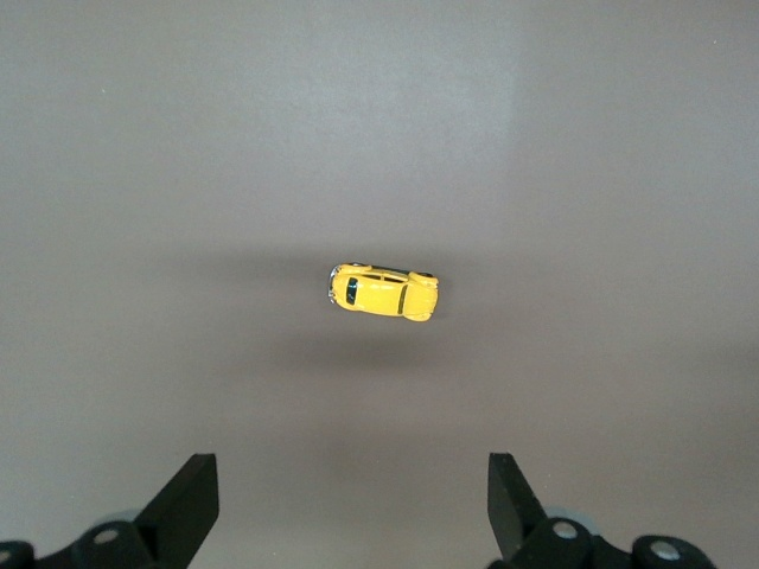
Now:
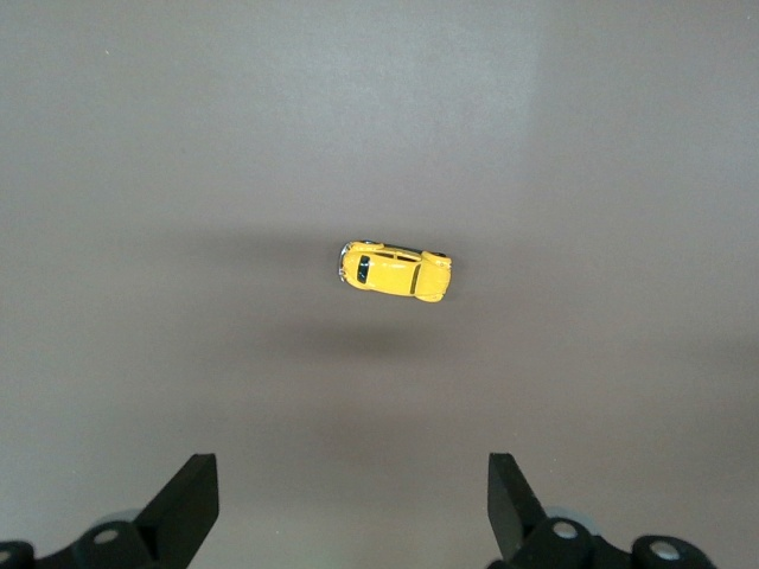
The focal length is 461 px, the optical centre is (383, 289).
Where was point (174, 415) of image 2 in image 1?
[172, 437]
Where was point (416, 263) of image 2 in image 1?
[403, 284]
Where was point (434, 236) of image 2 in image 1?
[421, 256]
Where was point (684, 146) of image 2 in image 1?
[661, 164]
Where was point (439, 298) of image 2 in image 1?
[427, 317]
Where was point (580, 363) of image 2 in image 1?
[569, 377]
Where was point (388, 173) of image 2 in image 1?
[374, 197]
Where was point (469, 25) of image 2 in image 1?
[447, 55]
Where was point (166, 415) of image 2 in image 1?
[163, 437]
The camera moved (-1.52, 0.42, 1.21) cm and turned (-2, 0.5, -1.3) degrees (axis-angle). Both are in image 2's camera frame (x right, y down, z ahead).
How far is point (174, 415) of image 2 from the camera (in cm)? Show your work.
In image 1: (172, 437)
Lens distortion: small
Corrected for the turn = (172, 437) rotated by (2, -0.5, 1.3) degrees = (166, 415)
Parallax in x = 166 - 174 = -8 px, too small to triangulate
Depth ≈ 49.9 cm
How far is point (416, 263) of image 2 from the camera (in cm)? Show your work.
In image 1: (403, 284)
Lens distortion: small
Corrected for the turn = (403, 284) rotated by (2, -0.5, 1.3) degrees = (399, 268)
Parallax in x = 399 - 416 = -17 px
Pixels from centre = 399 - 383 = 16 px
Depth = (focal length × move right - pixels from centre × move ahead) / parallax = (461 × (-1.52) - 16 × 1.21) / (-17) = (-700.72 - 19.36) / (-17) = -720.08 / (-17) = 42.4 cm
